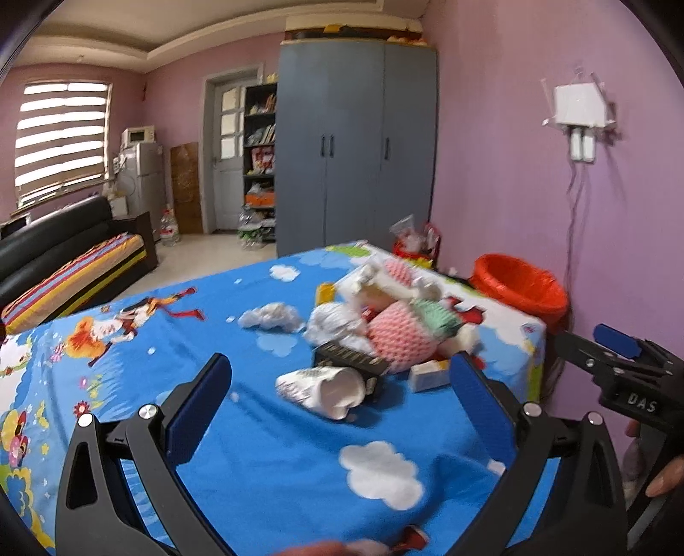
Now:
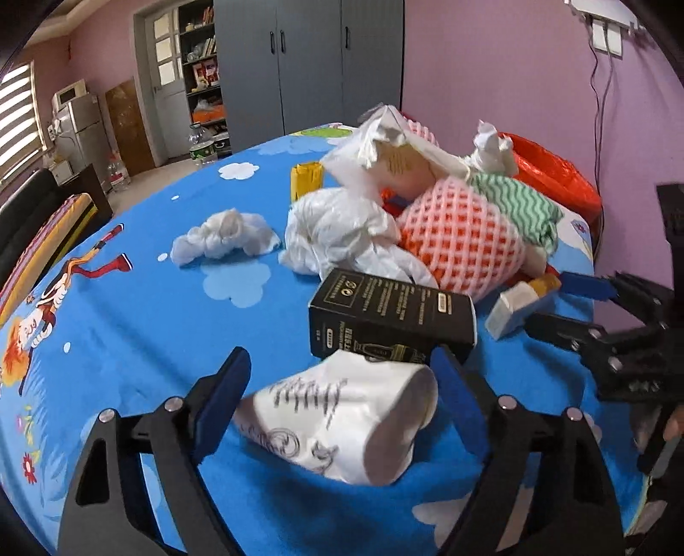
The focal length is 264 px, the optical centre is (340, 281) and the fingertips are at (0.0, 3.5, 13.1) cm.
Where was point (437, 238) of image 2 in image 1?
[382, 334]
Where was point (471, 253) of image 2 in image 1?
[397, 342]
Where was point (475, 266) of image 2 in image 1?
[399, 349]
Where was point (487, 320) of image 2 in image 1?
[409, 381]
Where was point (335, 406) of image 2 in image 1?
[313, 377]
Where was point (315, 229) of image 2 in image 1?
[322, 323]
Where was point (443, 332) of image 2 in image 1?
[368, 372]
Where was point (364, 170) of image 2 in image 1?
[353, 295]
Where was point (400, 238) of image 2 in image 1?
[366, 332]
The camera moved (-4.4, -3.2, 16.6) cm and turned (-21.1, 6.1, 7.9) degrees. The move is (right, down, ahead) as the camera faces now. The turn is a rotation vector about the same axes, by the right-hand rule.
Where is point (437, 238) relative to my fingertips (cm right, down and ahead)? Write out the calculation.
Same point in image 1: (382, 334)
Lens distortion: small
Corrected for the turn = (382, 334) rotated by (21.1, -6.1, -7.9) degrees = (353, 232)
Shift in x = 353 - 437 = -84 px
Pixels from centre = 353 - 340 = 13 px
Depth = (focal length * move right - pixels from centre * move ahead) / shift = (264 * (-4.4) - 13 * 16.6) / (-84) = (-1161.6 - 215.8) / (-84) = -1377.4 / (-84) = 16.4 cm
Right of the camera: about 6.4 cm
Down from the camera: about -2.8 cm
Offset = (right, down, depth) - fingertips = (6.4, -2.8, 16.4) - (0.0, 3.5, 13.1) = (6.4, -6.3, 3.3) cm
Between the fingers? no
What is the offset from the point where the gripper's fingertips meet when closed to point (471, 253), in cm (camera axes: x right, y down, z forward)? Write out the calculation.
Same point in image 1: (397, 342)
Lens distortion: small
Corrected for the turn = (397, 342) rotated by (21.1, -6.1, -7.9) degrees = (368, 237)
Shift in x = 368 - 471 = -103 px
Pixels from centre = 368 - 340 = 28 px
Depth = (focal length * move right - pixels from centre * move ahead) / shift = (264 * (-4.4) - 28 * 16.6) / (-103) = (-1161.6 - 464.8) / (-103) = -1626.4 / (-103) = 15.8 cm
Right of the camera: about 8.7 cm
Down from the camera: about -1.8 cm
Offset = (right, down, depth) - fingertips = (8.7, -1.8, 15.8) - (0.0, 3.5, 13.1) = (8.7, -5.3, 2.7) cm
Between the fingers? no
